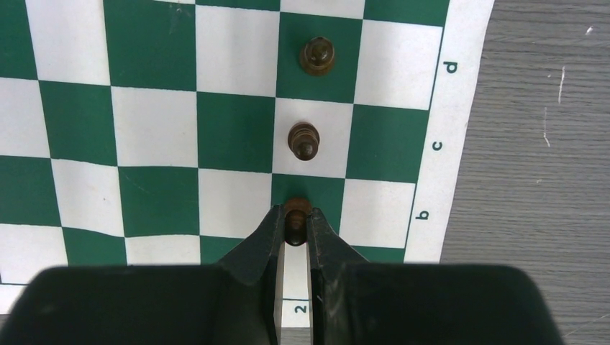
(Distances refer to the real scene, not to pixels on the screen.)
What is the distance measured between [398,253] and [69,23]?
0.634 feet

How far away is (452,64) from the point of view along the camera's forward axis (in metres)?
0.144

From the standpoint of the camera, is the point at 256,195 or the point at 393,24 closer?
the point at 393,24

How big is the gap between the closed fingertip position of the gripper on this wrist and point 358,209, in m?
0.036

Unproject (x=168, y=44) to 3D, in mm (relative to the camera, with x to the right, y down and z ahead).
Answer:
(-59, -59, 139)

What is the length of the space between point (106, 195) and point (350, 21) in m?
0.146

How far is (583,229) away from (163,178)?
227 mm

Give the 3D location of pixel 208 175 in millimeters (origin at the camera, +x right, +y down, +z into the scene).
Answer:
(-47, 0, 156)

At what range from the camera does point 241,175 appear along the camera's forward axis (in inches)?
6.15

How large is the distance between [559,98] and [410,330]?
0.573 feet

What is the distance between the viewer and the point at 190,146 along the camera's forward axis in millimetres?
152

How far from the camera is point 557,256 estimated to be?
0.174 m

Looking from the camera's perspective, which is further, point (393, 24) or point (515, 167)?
point (515, 167)

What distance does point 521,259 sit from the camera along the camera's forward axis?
0.572 feet

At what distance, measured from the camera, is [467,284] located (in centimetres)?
3.3

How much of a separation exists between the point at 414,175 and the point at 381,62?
5.8cm

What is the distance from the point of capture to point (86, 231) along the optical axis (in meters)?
0.163

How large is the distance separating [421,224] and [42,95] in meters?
0.197

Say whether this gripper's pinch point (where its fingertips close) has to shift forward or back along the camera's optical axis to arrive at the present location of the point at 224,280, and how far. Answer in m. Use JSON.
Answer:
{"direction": "back", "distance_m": 0.110}

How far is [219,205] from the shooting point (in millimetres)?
160

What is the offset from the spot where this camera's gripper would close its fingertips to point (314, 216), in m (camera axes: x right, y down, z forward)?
(0.008, -0.002, -0.025)

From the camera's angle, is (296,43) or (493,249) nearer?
(296,43)

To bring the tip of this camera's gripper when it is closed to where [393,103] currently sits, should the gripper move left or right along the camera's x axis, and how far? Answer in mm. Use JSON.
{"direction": "right", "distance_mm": 47}

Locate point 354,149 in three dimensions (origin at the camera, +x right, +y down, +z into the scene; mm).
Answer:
(26, -13, 154)

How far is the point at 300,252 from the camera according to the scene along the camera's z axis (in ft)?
0.553
